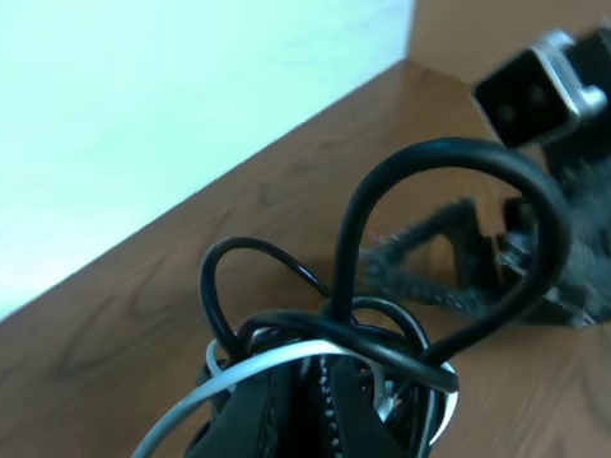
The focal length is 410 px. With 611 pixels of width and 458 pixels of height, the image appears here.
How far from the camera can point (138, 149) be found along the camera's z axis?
0.500 meters

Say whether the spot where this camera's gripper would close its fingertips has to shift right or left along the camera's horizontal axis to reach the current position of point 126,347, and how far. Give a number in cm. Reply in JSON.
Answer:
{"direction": "left", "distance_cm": 19.2}

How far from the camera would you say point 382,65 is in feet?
2.939

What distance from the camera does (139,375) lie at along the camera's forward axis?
42.4 centimetres

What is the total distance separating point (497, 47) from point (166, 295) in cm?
76.8

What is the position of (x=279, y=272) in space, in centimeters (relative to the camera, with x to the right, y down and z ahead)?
(-3.3, 5.5, 52.1)

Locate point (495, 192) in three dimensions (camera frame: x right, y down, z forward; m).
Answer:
(0.295, -0.056, 0.644)

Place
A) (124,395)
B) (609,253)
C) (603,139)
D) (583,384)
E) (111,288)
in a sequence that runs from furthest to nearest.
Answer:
(111,288), (583,384), (124,395), (603,139), (609,253)

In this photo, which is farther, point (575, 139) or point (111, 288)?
point (111, 288)

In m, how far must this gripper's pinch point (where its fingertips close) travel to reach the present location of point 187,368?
0.375

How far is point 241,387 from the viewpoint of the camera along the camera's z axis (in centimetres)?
7.5

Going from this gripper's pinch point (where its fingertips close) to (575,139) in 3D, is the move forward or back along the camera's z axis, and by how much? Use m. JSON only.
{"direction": "forward", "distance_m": 0.095}

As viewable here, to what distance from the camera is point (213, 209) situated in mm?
595

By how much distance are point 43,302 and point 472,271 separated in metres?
0.479

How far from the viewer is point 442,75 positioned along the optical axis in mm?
905

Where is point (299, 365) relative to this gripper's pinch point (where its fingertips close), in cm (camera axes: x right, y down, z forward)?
(0.1, -0.4, -0.4)

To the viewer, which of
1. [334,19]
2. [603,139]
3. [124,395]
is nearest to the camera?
[603,139]

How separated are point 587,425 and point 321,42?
24.86 inches

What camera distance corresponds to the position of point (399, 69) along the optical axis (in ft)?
3.009

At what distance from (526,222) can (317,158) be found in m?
0.502

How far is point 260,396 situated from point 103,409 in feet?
1.333

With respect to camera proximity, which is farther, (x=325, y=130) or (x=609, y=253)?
(x=325, y=130)

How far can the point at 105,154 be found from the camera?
0.466 m

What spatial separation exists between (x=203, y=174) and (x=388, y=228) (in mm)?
282

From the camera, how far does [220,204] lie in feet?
1.980

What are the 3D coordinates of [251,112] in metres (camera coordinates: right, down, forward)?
(-0.083, -0.178, 0.632)

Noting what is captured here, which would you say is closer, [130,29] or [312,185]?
[130,29]
